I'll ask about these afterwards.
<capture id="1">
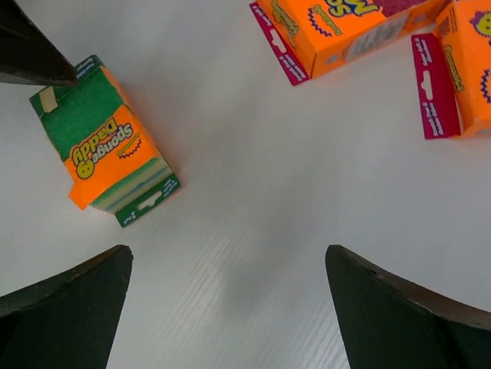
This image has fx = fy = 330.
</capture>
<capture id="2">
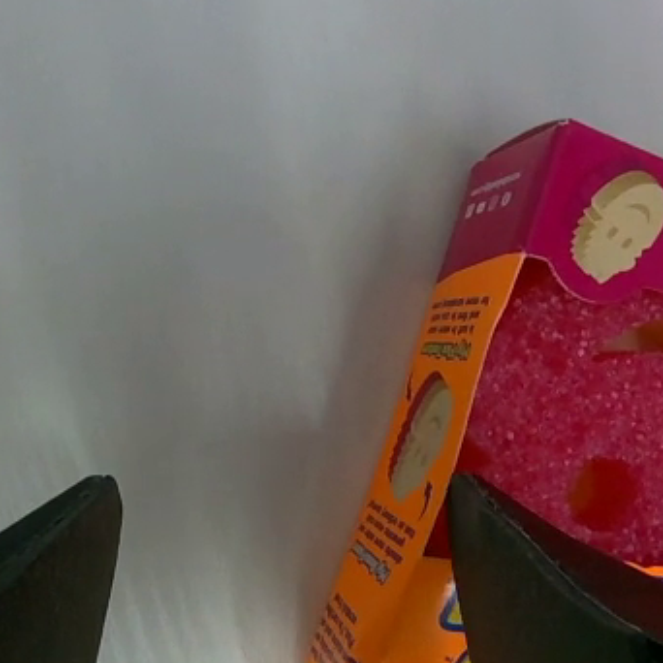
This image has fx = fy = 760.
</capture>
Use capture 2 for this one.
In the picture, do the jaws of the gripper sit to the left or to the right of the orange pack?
left
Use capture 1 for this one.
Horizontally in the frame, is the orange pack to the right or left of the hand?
right
